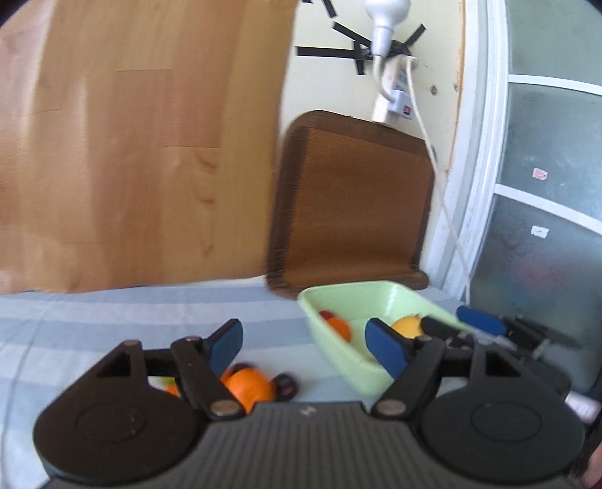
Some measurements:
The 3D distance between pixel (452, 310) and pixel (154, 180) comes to 0.551 m.
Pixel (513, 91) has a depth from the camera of 0.423 m.
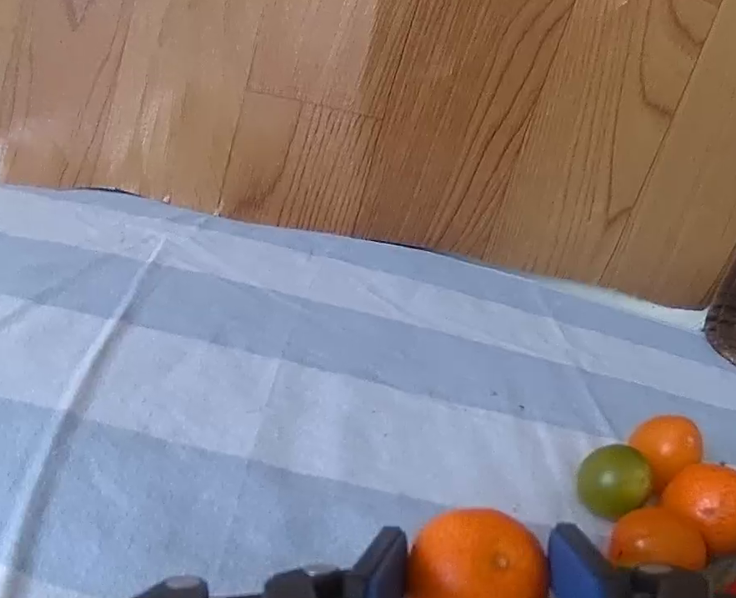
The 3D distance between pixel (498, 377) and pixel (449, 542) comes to 0.146 m.
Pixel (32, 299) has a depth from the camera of 0.243 m.
